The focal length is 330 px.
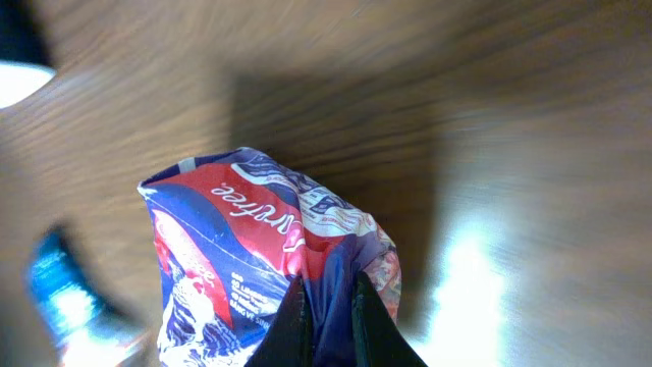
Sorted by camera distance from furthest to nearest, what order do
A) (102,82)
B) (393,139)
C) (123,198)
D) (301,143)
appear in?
1. (123,198)
2. (102,82)
3. (301,143)
4. (393,139)

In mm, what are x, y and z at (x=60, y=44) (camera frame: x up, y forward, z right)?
(92, 218, -175)

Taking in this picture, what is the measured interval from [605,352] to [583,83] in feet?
0.35

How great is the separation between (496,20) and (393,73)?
0.04 meters

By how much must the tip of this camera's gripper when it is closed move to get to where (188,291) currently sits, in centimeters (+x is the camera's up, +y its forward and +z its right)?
(-0.4, 2.3, -4.8)

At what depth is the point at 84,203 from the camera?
0.27 meters

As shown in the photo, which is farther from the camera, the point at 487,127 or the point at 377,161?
the point at 377,161

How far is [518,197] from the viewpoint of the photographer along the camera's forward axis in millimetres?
128

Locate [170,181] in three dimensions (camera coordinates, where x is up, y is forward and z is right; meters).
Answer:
(0.000, 0.121, -0.056)

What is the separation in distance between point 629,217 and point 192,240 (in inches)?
5.99

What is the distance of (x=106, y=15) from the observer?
19.1cm

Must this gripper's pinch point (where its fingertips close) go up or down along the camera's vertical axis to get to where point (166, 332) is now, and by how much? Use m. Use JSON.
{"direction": "down", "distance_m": 0.024}

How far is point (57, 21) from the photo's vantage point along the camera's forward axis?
21.1 centimetres

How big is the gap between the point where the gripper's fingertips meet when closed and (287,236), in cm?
2.2

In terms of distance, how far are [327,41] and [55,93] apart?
0.22 metres

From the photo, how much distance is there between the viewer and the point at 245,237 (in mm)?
102

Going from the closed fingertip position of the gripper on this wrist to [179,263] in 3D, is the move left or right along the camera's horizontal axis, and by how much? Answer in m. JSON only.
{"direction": "left", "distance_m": 0.051}

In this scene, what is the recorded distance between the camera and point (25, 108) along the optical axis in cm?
26.2

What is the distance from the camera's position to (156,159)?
0.699 feet

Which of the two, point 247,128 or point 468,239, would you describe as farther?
point 247,128

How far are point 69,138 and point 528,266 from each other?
0.31 m

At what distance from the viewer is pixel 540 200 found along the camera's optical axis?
125mm

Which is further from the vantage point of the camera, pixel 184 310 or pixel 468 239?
pixel 468 239

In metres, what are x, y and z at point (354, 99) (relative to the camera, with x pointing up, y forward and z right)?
(0.036, 0.144, 0.013)

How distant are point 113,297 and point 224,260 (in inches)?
10.59

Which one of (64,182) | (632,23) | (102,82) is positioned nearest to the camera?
(632,23)

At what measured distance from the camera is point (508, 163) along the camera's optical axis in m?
0.13
